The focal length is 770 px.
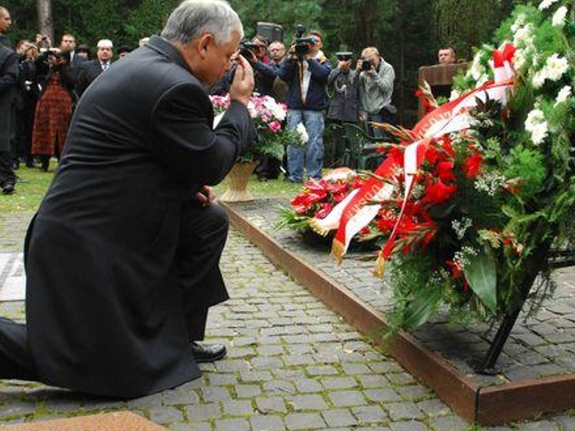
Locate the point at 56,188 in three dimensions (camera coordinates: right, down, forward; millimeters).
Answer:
(-997, -116, 3398)

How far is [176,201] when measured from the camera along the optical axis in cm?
351

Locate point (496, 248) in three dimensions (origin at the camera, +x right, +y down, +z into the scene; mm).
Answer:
(887, 140, 3229)

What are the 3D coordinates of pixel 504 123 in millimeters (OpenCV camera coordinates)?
(995, -420, 3480)

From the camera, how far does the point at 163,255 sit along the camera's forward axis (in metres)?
3.48

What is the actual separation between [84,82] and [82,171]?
9.96m

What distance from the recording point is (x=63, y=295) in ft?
10.8

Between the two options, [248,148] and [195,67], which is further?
[248,148]

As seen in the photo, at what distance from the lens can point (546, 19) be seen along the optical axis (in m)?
3.49

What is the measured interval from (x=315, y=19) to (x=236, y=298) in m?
17.5

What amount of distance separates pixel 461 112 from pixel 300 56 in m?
7.82

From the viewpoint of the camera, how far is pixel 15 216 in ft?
28.2

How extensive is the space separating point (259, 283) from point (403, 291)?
2.17 meters

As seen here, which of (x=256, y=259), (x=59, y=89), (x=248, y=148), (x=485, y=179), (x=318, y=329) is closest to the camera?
(x=485, y=179)

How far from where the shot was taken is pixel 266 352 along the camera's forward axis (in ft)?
13.4

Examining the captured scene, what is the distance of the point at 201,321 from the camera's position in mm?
3824

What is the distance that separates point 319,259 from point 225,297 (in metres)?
2.15

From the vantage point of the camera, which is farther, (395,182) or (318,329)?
(318,329)

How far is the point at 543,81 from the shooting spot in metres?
3.25

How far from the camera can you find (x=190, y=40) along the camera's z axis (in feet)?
11.6

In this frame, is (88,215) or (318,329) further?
(318,329)

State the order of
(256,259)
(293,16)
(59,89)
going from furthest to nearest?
(293,16), (59,89), (256,259)

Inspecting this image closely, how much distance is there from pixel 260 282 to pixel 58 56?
8.02 metres
